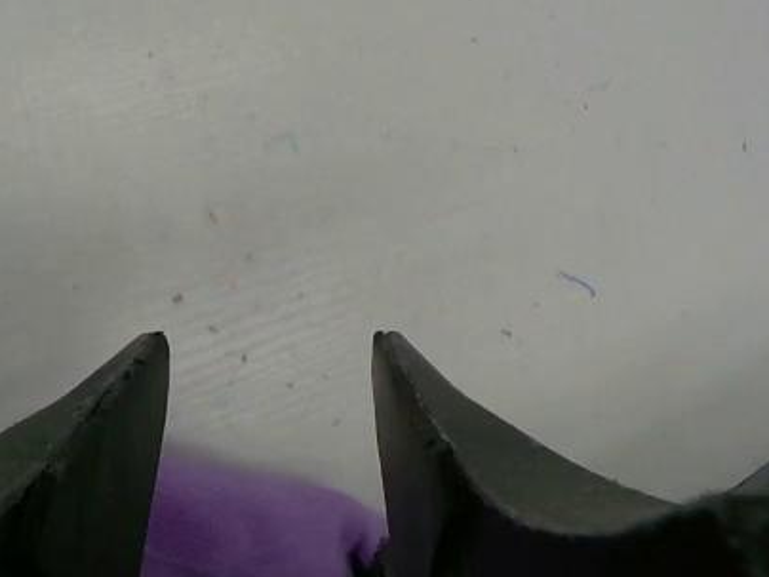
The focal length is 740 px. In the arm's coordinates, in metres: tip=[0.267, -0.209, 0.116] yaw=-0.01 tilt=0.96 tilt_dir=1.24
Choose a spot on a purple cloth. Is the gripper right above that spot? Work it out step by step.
Purple cloth: pixel (248, 551)
Going straight down, the gripper lands at: (152, 307)
Offset right in the image ~ 0.031 m
Offset up in the image ~ -0.080 m
Image right, in the arm's axes = (cos(yaw), sin(yaw)) = (cos(-0.01), sin(-0.01)) = (1.000, -0.010)
Image up, in the arm's axes = (-sin(yaw), cos(yaw)) = (0.010, 1.000)
Move = offset right * image right + offset up * image up = 0.031 * (1.000, -0.010) + (-0.080) * (0.010, 1.000) = (0.030, -0.080) m
New position = tip + move = (0.267, -0.209) + (0.030, -0.080) = (0.297, -0.289) m
Distance to move = sqrt(0.030**2 + (-0.080)**2) = 0.085 m
Lined up (within 0.02 m)? 0.085 >= 0.02, so no
